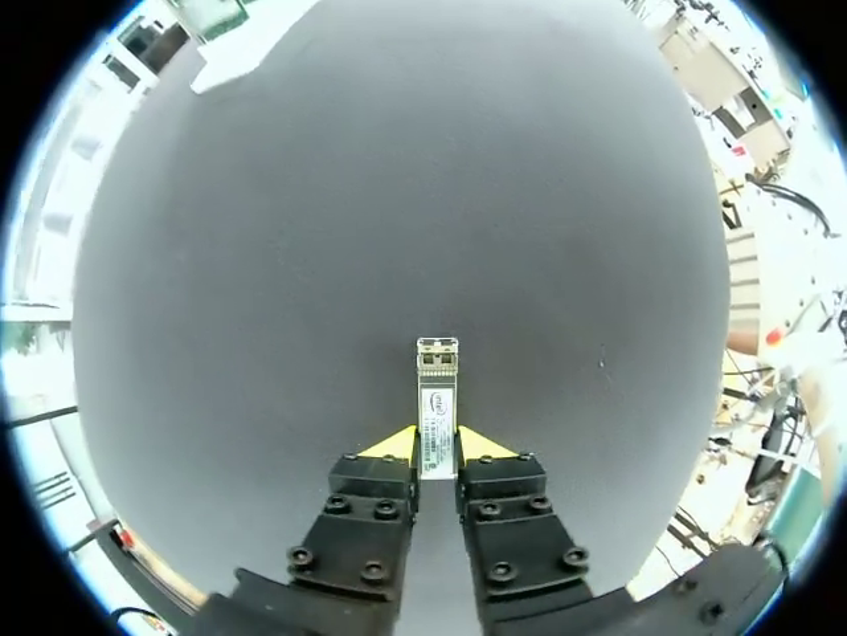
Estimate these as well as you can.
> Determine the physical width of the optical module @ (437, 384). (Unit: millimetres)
around 14 millimetres
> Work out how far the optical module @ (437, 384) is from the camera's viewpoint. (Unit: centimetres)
around 10.1 centimetres
